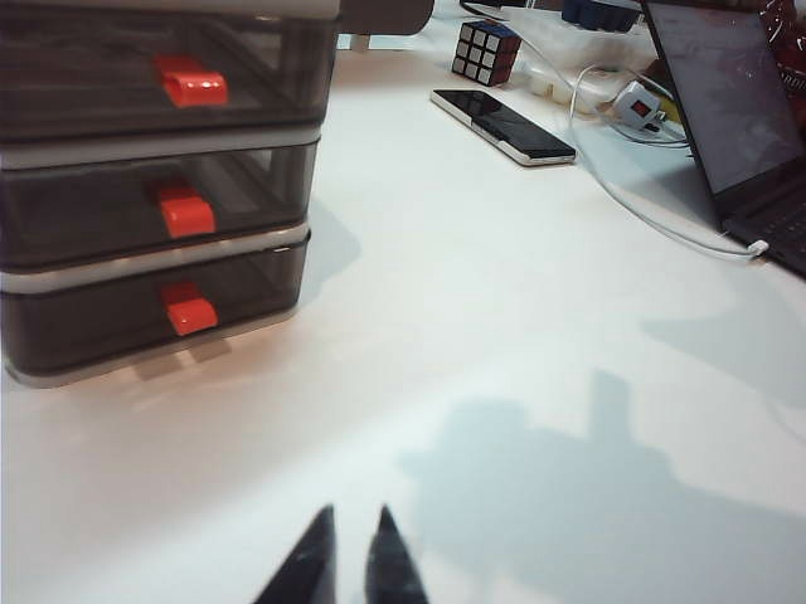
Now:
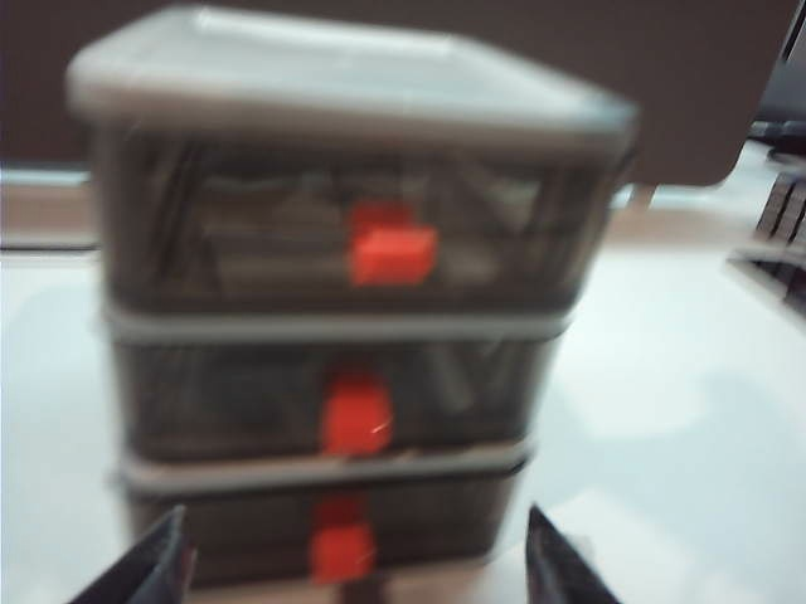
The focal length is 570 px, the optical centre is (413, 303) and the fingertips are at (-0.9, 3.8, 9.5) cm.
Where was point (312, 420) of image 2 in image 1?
[147, 222]
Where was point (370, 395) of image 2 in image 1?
[191, 195]
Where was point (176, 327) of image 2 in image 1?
[32, 156]
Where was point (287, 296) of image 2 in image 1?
[114, 125]
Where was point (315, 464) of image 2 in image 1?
[160, 253]
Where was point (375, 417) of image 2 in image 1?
[199, 211]
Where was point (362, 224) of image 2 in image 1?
[162, 67]
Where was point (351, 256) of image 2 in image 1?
[161, 90]
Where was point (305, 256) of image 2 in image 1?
[122, 93]
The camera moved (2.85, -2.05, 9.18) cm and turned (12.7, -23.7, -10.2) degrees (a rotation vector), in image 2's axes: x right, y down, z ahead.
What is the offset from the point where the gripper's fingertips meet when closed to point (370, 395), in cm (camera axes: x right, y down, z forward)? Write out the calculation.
Match in image 1: (191, 195)
Lens distortion: small
Without the rotation = (191, 195) rotated by (-12.7, 23.7, 10.2) degrees = (448, 312)
Disparity in y = 312 - 395 = -83 px
Pixels from centre = 312 - 303 = 9 px
Depth = (focal length * move down - pixels from centre * move ahead) / disparity = (570 * (-2.05) - 9 * 9.18) / (-83) = (-1168.5 - 82.62) / (-83) = -1251.12 / (-83) = 15.1 cm
Right of the camera = (x - centre x) * depth / focal length = (370 - 413) * 15.1 / 570 = -1.1 cm
Down from the camera = (y - centre y) * depth / focal length = (395 - 303) * 15.1 / 570 = 2.4 cm
From the fingertips = (right, down, depth) - fingertips = (-1.1, 2.4, 15.1) - (-0.9, 3.8, 9.5) = (-0.2, -1.4, 5.6) cm
Between the fingers? no
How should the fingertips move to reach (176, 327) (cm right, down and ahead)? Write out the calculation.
Match in image 1: (32, 156)
Lens distortion: small
Without the rotation = (32, 156) rotated by (-12.7, 23.7, 10.2) degrees = (334, 264)
Disparity in x = 334 - 176 = 158 px
Pixels from centre = 334 - 413 = -79 px
Depth = (focal length * move right - pixels from centre * move ahead) / disparity = (570 * 2.85 - (-79) * 9.18) / 158 = (1624.5 - (-725.22)) / 158 = 2349.72 / 158 = 14.9 cm
Right of the camera = (x - centre x) * depth / focal length = (176 - 413) * 14.9 / 570 = -6.2 cm
Down from the camera = (y - centre y) * depth / focal length = (327 - 303) * 14.9 / 570 = 0.6 cm
From the fingertips = (right, down, depth) - fingertips = (-6.2, 0.6, 14.9) - (-0.9, 3.8, 9.5) = (-5.3, -3.2, 5.4) cm
Between the fingers? no
